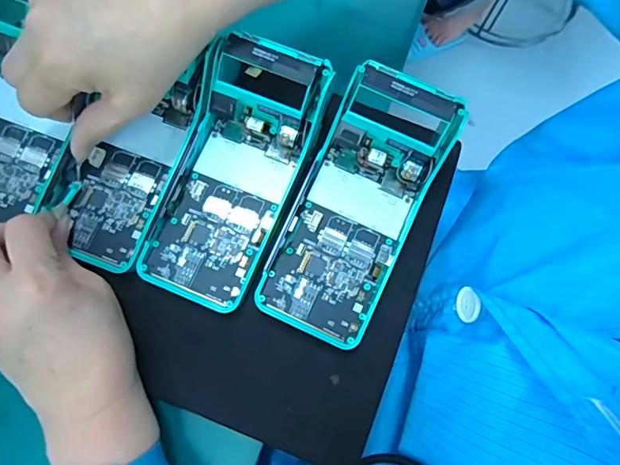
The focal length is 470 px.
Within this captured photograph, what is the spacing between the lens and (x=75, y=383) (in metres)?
0.245

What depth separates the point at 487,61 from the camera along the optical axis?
121.5cm

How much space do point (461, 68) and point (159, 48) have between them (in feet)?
3.649

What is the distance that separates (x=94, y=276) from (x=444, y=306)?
0.219 m

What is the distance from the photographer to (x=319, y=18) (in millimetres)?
394

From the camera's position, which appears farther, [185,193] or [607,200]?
[185,193]

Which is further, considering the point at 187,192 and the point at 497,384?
the point at 187,192

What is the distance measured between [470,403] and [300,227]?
0.487 ft

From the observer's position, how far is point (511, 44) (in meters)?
1.216

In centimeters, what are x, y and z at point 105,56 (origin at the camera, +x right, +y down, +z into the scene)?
(-10.9, -9.3, 24.2)

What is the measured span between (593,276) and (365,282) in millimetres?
132

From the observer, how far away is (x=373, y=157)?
0.321 meters

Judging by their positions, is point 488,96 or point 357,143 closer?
point 357,143

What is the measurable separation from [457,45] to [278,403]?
1.153m

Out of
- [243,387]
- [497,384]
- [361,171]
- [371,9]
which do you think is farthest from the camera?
[371,9]

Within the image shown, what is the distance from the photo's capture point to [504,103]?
1.220 m

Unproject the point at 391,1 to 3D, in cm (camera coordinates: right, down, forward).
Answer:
(6.6, -18.8, 38.7)

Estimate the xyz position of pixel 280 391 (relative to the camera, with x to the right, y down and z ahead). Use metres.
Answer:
(-0.019, 0.102, 0.299)

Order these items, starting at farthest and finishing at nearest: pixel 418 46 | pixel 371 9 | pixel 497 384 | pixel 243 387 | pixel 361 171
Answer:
pixel 418 46, pixel 371 9, pixel 361 171, pixel 243 387, pixel 497 384

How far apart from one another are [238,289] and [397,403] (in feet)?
0.466

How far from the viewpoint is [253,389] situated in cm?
29.7

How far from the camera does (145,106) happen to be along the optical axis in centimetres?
26.8

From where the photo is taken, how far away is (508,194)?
0.916 ft
